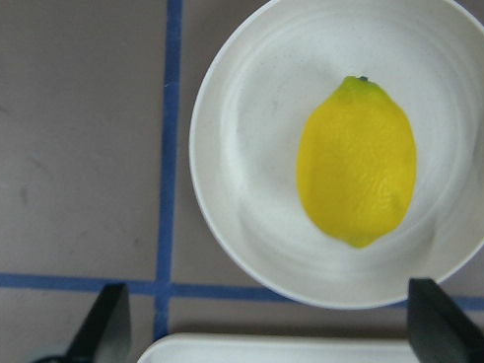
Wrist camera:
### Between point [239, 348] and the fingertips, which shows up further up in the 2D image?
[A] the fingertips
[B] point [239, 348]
[A]

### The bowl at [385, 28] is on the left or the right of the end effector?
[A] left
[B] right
[B]

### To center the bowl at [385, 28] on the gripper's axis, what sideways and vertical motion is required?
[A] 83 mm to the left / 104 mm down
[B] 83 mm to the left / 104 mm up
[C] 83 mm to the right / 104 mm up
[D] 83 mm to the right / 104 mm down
[C]

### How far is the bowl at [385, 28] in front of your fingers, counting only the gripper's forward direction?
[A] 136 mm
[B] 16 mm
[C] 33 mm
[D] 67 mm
[A]

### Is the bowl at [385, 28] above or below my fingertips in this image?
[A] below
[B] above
[B]

